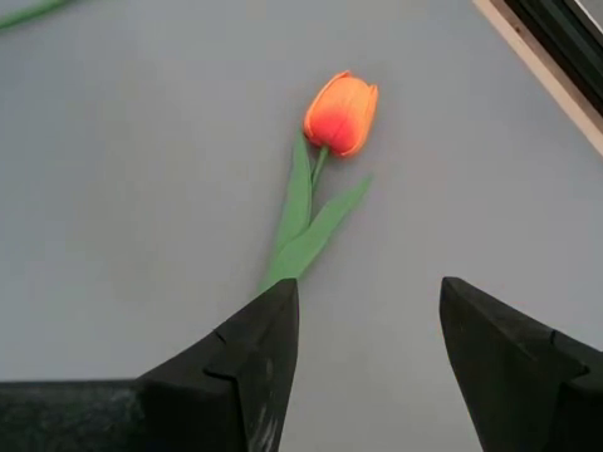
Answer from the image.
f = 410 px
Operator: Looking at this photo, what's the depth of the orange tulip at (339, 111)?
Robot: 0.211 m
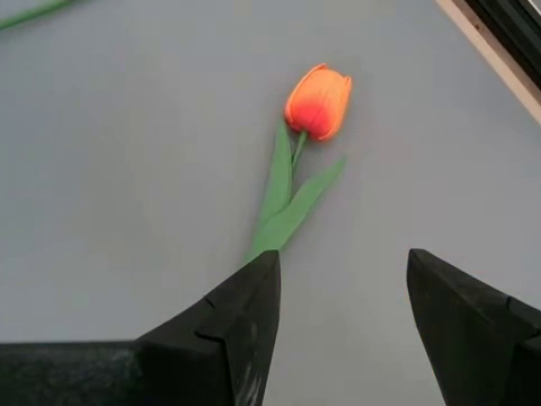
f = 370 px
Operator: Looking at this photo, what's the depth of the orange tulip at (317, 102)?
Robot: 0.210 m
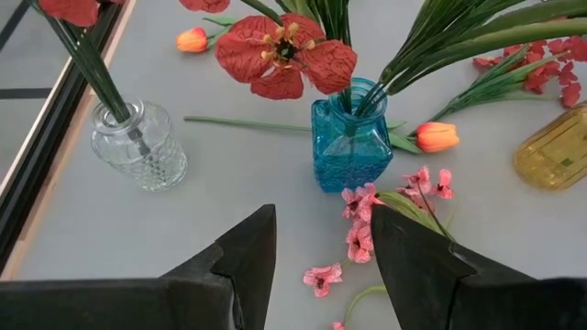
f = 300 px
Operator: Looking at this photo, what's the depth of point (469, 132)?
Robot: 0.374 m
